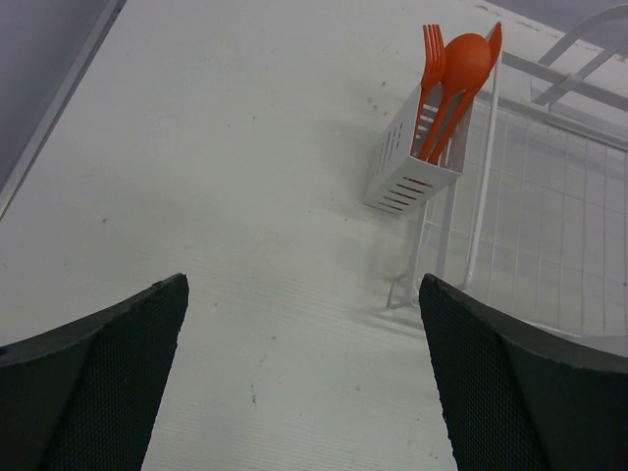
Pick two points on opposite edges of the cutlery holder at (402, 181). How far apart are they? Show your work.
True span ≈ 12.2 cm
Edges: (406, 212), (437, 86)
Apparent span = √((437 - 406)² + (212 - 86)²) = 130 px
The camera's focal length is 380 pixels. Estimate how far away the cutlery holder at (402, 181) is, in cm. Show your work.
Depth = focal length × true span / apparent span = 380 × 12.2 / 130 = 35.7 cm
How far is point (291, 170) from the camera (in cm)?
40.6
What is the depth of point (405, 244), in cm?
40.8
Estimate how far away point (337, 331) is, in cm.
36.9
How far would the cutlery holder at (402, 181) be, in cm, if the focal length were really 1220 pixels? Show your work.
Depth = focal length × true span / apparent span = 1220 × 12.2 / 130 = 114.5 cm
